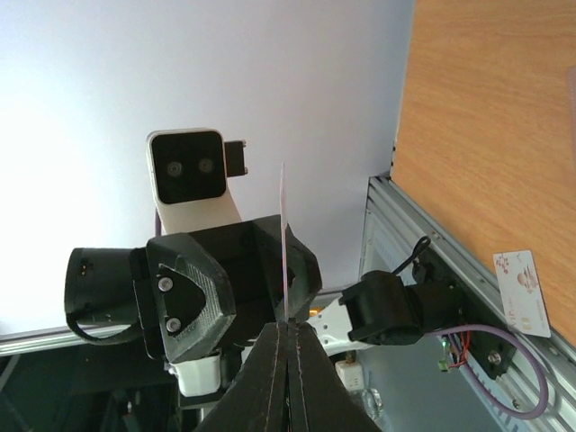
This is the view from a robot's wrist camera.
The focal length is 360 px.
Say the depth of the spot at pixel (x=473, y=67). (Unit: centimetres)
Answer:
Approximately 40cm.
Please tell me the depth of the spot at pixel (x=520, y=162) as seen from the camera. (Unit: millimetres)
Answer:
Approximately 352mm.
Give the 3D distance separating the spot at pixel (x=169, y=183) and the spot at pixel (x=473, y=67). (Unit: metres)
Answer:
Approximately 0.37m.
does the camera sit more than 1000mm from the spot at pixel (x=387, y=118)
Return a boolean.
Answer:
False
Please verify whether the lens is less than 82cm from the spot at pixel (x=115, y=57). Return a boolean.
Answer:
True
